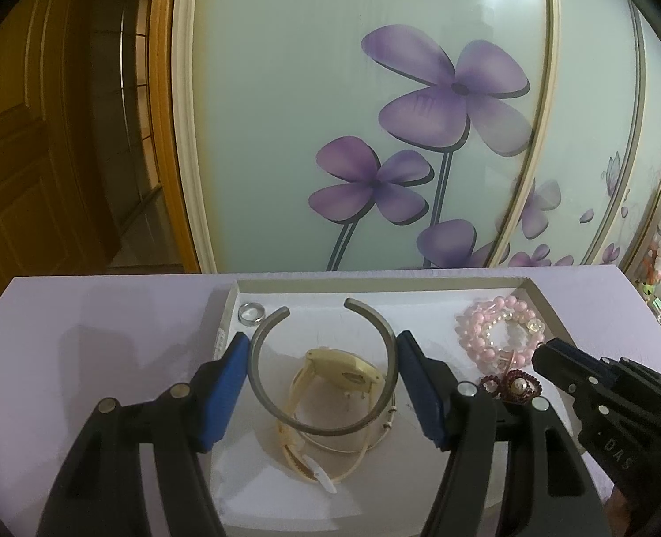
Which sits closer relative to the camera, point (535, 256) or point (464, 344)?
point (464, 344)

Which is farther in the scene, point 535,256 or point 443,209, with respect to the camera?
point 535,256

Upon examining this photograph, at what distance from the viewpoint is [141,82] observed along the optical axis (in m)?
1.45

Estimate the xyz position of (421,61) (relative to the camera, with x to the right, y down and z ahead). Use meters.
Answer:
(0.177, -0.396, 0.386)

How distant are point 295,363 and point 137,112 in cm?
245.6

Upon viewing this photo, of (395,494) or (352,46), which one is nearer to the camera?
(395,494)

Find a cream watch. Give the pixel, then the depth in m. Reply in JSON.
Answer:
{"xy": [345, 373], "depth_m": 0.146}

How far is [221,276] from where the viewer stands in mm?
242

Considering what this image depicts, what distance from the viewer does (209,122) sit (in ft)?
1.38

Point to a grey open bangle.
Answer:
(277,406)

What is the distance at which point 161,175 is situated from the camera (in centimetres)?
43.9

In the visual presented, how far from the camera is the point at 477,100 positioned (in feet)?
1.44

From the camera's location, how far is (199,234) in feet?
1.80

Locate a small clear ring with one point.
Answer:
[251,313]

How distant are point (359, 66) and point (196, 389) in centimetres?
52.4

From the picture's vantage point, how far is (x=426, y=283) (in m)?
0.23

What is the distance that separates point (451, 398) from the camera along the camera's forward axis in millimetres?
71

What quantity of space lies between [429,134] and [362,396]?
20.55 inches

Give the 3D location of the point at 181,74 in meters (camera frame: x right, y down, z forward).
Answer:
(-0.262, -0.346, 0.335)

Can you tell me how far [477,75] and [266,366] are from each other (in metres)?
0.63
